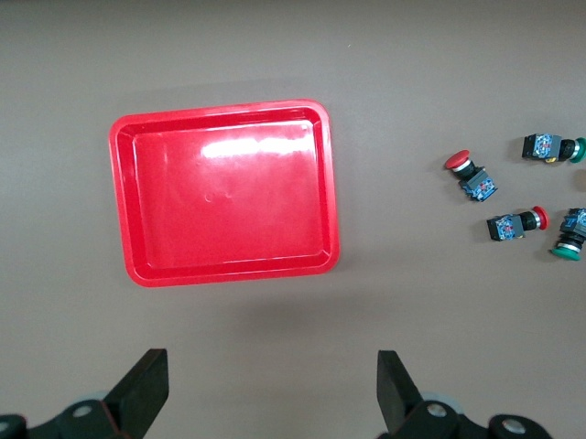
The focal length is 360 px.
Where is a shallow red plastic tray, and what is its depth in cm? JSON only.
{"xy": [224, 187], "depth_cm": 56.0}
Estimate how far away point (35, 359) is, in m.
0.59
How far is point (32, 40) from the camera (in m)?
0.54
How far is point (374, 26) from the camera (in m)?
0.53
